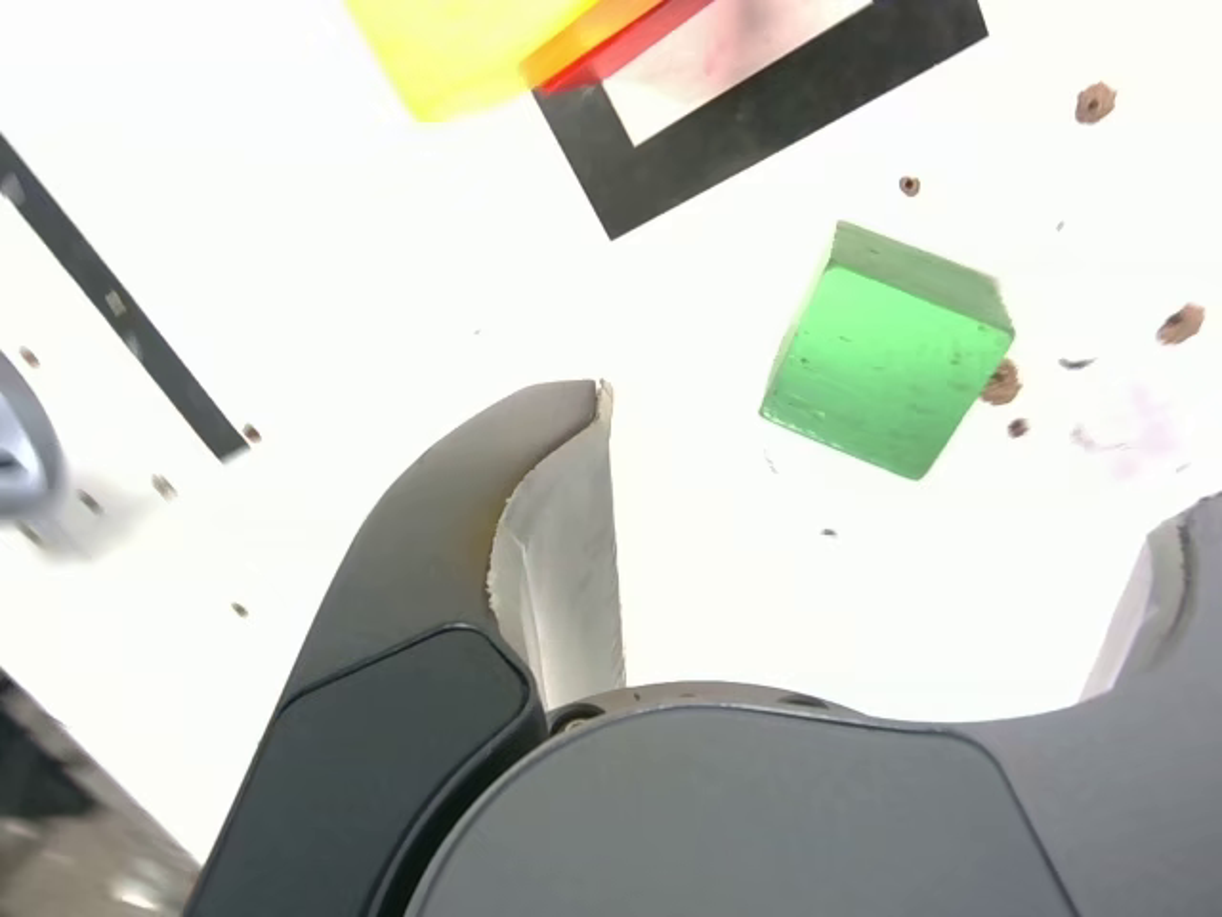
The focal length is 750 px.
Of the strip located at <117, 308> and the yellow cube located at <468, 39>, the shallower in depth is the yellow cube.
In reality, the green cube located at <884, 348> is 1.6 inches wide.
From where the picture was taken, the green cube located at <884, 348> is about 6.0 inches away.
The red cube located at <638, 35> is at a depth of 6.0 inches.
